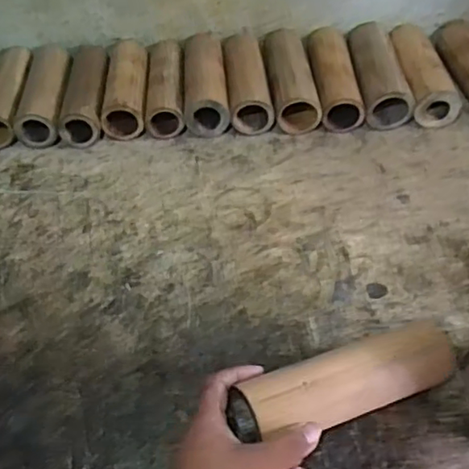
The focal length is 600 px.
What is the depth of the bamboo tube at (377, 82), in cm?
79.9
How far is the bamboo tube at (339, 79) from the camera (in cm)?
80.9
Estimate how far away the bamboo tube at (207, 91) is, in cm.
81.6
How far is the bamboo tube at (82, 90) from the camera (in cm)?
82.3
